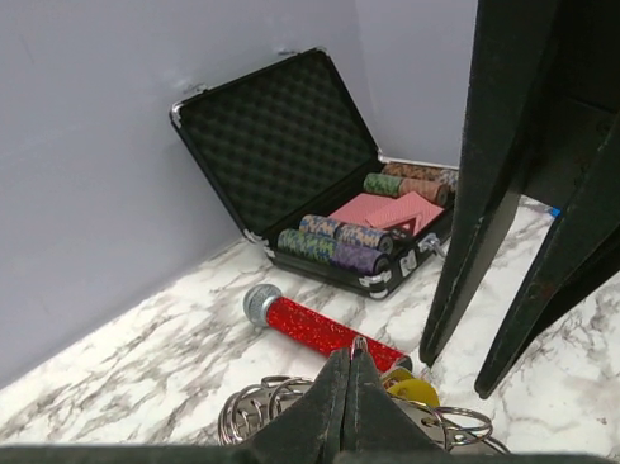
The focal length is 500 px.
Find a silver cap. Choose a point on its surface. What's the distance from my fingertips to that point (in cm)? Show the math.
Where the fingertips would meet: at (352, 365), depth: about 14.9 cm
Silver cap: at (261, 296), depth: about 58.0 cm
Ahead = object depth - fingertip depth = 58.0 - 14.9 = 43.1 cm
Right of the fingertips: about -12.4 cm
Down from the fingertips: about -2.6 cm
Distance = sqrt(ahead^2 + right^2 + down^2) = sqrt(43.1^2 + (-12.4)^2 + (-2.6)^2) = 44.9 cm
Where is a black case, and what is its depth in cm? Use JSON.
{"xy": [278, 137], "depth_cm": 73.9}
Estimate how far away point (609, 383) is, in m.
0.449
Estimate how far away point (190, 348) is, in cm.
60.1
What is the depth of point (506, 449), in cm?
41.3
